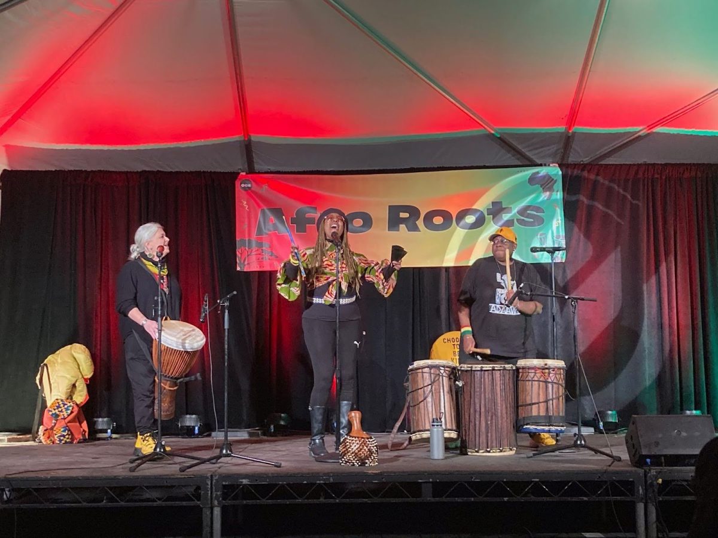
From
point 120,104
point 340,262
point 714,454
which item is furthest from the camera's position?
point 120,104

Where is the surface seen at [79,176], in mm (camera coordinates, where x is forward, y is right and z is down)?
(7902, -2873, -951)

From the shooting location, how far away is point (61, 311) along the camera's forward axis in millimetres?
7727

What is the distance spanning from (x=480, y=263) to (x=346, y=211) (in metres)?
1.94

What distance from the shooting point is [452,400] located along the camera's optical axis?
557cm

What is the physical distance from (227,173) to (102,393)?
255cm

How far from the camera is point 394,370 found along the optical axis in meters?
7.80

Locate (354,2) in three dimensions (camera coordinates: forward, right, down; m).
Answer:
(5.58, -0.03, -1.94)

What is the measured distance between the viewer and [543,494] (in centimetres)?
646

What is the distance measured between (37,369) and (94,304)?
32.6 inches

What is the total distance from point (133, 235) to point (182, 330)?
2852 mm

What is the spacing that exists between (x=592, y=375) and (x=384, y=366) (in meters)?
2.09

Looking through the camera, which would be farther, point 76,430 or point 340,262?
point 76,430

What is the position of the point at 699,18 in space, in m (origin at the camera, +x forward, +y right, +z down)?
(5.61, 2.49, -1.83)

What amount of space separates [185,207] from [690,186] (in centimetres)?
523

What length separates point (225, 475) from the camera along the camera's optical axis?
4.62 meters

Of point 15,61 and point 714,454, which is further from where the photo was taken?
point 15,61

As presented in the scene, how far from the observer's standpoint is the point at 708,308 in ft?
25.5

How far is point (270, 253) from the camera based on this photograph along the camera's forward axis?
7.65 m

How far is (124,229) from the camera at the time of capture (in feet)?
26.0

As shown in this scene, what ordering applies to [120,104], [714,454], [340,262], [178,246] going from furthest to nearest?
[178,246]
[120,104]
[340,262]
[714,454]

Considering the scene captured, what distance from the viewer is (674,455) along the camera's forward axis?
4.67 metres
